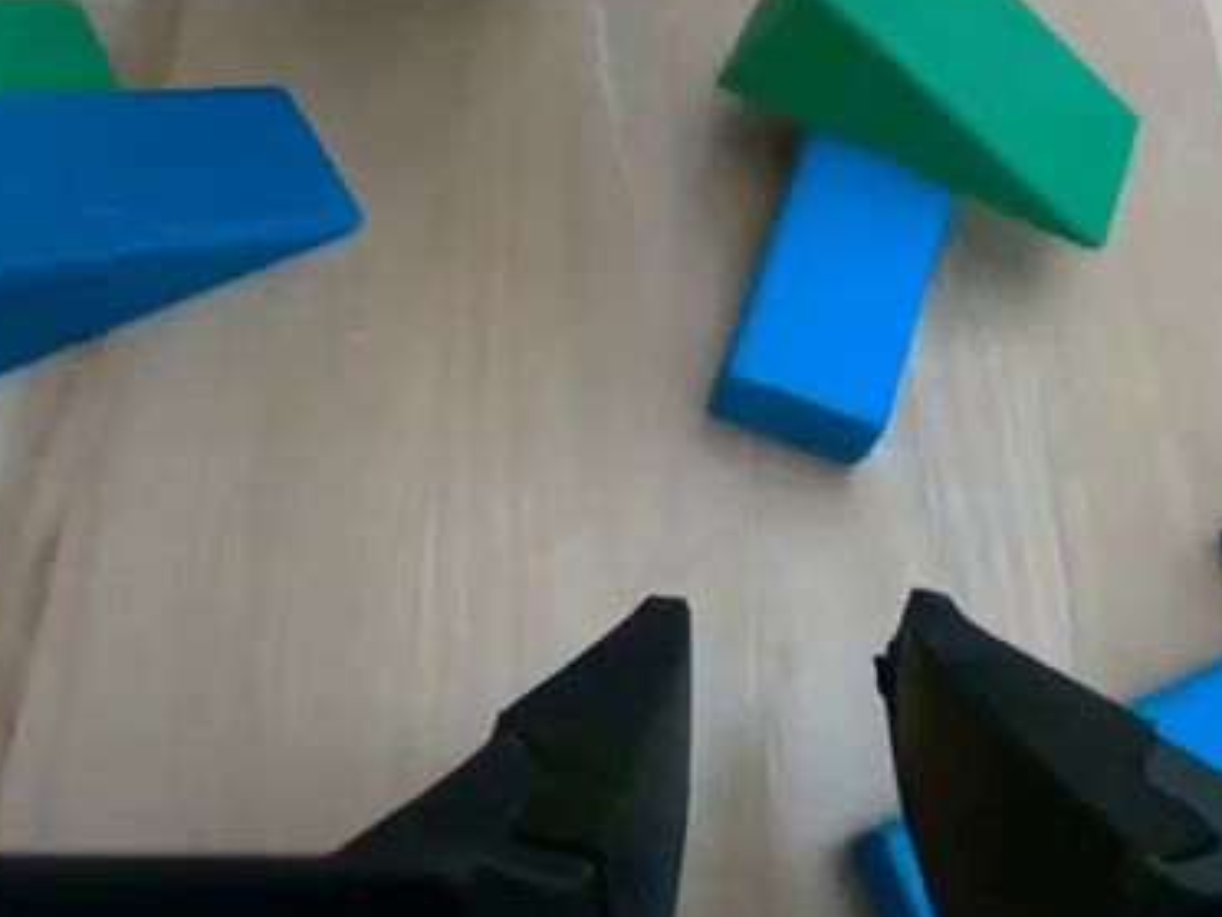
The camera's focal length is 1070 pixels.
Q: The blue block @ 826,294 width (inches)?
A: 1.0
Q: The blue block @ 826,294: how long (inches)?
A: 1.8
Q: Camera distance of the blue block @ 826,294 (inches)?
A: 6.0
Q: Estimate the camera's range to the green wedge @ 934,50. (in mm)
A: 152
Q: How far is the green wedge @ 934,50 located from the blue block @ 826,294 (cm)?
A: 3.8
